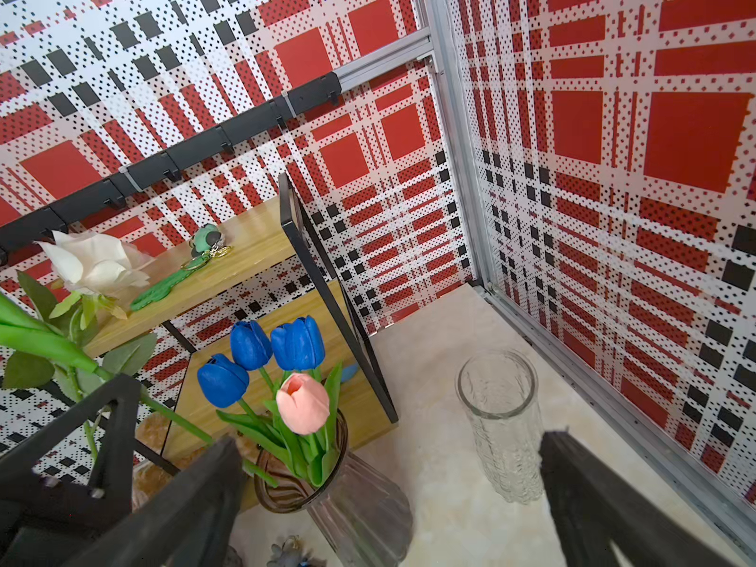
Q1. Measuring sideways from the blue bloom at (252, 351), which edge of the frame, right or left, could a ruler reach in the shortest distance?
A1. left

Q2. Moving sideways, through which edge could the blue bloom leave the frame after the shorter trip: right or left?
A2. left

